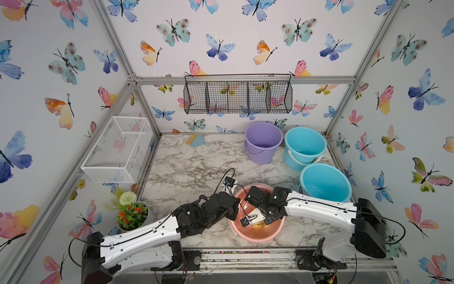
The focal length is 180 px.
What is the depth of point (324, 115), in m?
1.163
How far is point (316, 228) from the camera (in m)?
0.844
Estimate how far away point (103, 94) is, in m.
0.785
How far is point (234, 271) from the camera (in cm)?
72.9
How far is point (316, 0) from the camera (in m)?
0.714
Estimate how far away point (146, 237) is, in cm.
45.3
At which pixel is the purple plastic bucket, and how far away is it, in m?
(261, 146), 0.928 m
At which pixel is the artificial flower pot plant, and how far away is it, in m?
(132, 211), 0.718 m
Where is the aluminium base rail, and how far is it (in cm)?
(259, 260), 76.8 cm
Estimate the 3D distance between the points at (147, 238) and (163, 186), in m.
0.555
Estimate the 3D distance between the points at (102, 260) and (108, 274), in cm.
6.7
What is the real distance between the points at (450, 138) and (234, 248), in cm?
85.7
